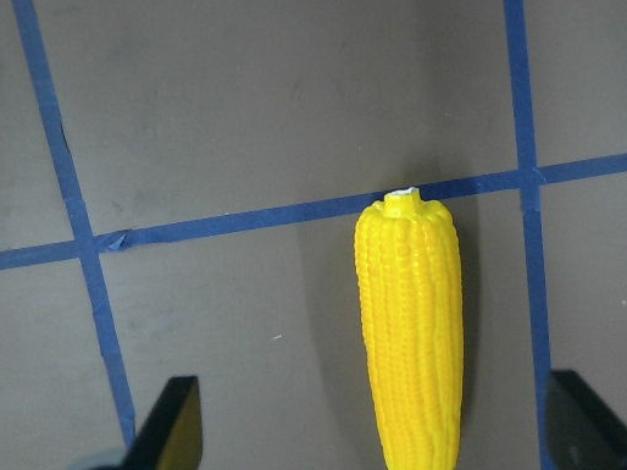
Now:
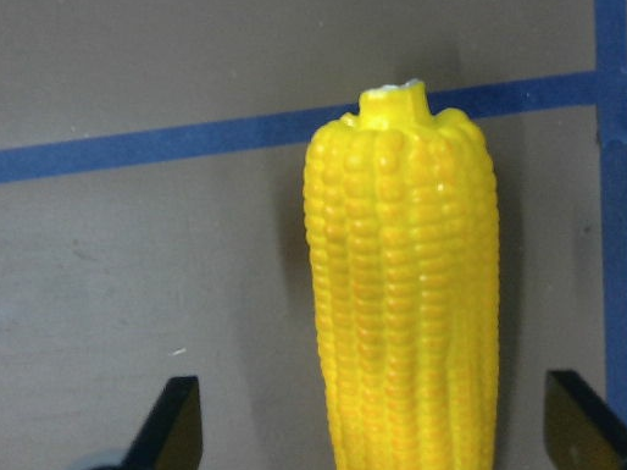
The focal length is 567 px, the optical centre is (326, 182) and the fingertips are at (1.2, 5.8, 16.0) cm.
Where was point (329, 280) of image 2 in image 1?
[370, 295]
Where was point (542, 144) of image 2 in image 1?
[488, 212]
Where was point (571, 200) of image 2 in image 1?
[507, 245]
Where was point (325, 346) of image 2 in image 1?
[367, 330]
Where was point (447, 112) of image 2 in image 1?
[431, 203]
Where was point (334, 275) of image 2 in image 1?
[373, 292]
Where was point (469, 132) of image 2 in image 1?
[442, 216]
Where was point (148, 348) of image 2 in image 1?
[259, 335]
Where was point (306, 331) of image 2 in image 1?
[353, 323]
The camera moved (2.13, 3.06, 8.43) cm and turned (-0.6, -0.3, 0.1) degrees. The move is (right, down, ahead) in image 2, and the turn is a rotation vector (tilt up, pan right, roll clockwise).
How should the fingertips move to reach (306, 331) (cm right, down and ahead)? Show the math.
In image 1: (353, 323)
Lens distortion: small
With the camera's turn undone = (353, 323) rotated by (0.6, 0.3, -0.1) degrees = (356, 317)
Disparity in x = 356 - 306 = 50 px
Pixels from centre = 356 - 326 = 30 px
Depth = (focal length * move right - pixels from centre * move ahead) / disparity = (567 * 2.13 - 30 * 8.43) / 50 = (1207.71 - 252.9) / 50 = 954.81 / 50 = 19.1 cm
Right of the camera = (x - centre x) * depth / focal length = (306 - 326) * 19.1 / 567 = -0.7 cm
Down from the camera = (y - centre y) * depth / focal length = (331 - 182) * 19.1 / 567 = 5.0 cm
From the fingertips = (right, down, depth) - fingertips = (-0.7, 5.0, 19.1) - (1.2, 5.8, 16.0) = (-1.9, -0.8, 3.1) cm
Is that point where the fingertips would close? no
